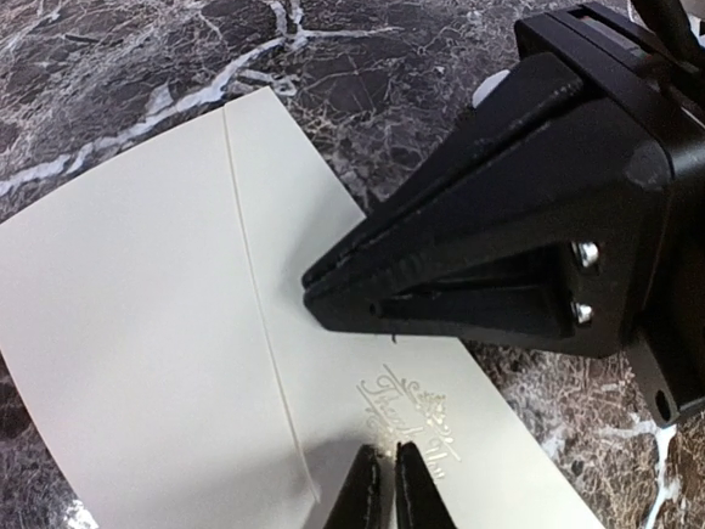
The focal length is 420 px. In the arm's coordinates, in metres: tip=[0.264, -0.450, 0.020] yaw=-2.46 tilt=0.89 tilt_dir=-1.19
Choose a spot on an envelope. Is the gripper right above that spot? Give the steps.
Envelope: at (192, 401)
Going straight down, the gripper lands at: (380, 457)
Gap right in the picture: about -0.048 m
Gap up in the picture: about 0.013 m
Picture right, in the arm's axes = (cos(yaw), sin(yaw)) = (cos(-2.46), sin(-2.46)) = (-0.777, -0.630)
Picture up, in the arm's axes = (-sin(yaw), cos(yaw)) = (0.630, -0.777)
Move = gap right * picture right + gap up * picture up = -0.048 * (-0.777, -0.630) + 0.013 * (0.630, -0.777) = (0.045, 0.020) m
Goal = tip + move = (0.264, -0.450) + (0.045, 0.020) = (0.309, -0.430) m
Length of the move = sqrt(0.045^2 + 0.020^2) = 0.049 m
Lined up (within 0.02 m)? 0.049 >= 0.02, so no
